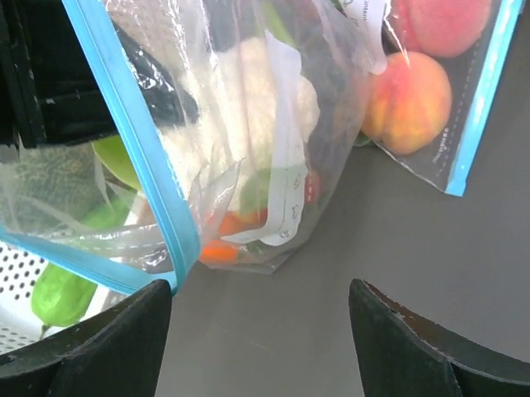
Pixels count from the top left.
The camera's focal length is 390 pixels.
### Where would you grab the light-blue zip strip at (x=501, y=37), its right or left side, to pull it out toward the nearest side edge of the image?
right

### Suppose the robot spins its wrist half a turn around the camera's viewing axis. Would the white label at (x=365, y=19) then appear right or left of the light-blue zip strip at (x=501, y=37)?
right

